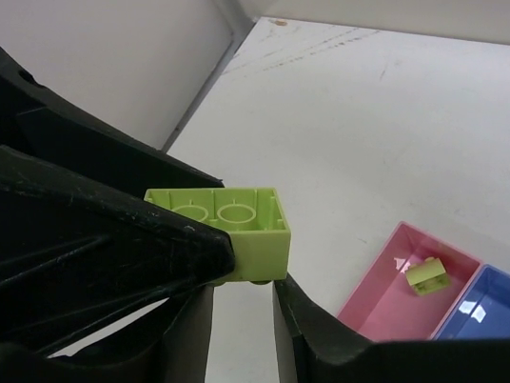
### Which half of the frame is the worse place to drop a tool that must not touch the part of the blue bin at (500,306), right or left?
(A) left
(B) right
B

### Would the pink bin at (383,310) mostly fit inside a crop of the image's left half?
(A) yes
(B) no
B

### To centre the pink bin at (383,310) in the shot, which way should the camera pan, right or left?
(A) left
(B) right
B

